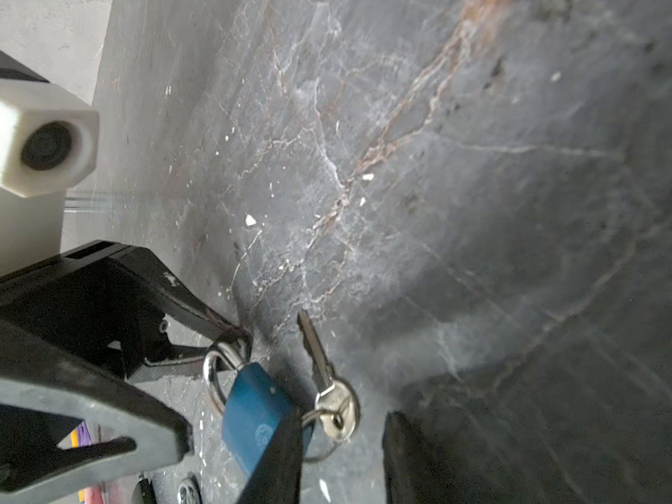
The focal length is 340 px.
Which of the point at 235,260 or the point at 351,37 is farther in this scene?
the point at 235,260

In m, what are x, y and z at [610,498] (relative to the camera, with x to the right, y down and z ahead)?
(0.050, 0.042, 0.063)

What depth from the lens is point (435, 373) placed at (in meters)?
0.089

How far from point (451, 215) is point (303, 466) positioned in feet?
0.354

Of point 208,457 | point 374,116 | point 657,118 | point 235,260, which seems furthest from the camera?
point 208,457

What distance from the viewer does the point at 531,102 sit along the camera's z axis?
6.8 cm

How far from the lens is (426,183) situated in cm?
8.7

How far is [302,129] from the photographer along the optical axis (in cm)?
12.5

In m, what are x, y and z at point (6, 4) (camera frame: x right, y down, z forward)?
(-0.383, -0.272, 0.388)

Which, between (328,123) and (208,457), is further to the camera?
(208,457)

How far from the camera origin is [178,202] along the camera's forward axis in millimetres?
232

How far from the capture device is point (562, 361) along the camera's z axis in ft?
0.219

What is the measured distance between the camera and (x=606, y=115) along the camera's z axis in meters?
0.059

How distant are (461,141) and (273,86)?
91 millimetres

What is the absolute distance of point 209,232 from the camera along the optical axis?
0.194 meters

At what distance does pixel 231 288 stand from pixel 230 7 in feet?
0.434

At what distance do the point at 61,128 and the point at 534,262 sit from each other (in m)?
0.159

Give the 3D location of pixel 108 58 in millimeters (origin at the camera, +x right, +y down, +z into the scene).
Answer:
(-274, -219, 402)

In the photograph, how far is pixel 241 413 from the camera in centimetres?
13.3

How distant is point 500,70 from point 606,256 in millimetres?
42

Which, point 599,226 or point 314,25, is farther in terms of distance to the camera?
point 314,25

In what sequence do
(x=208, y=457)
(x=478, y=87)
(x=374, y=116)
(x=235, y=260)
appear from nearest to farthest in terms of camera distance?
(x=478, y=87) → (x=374, y=116) → (x=235, y=260) → (x=208, y=457)
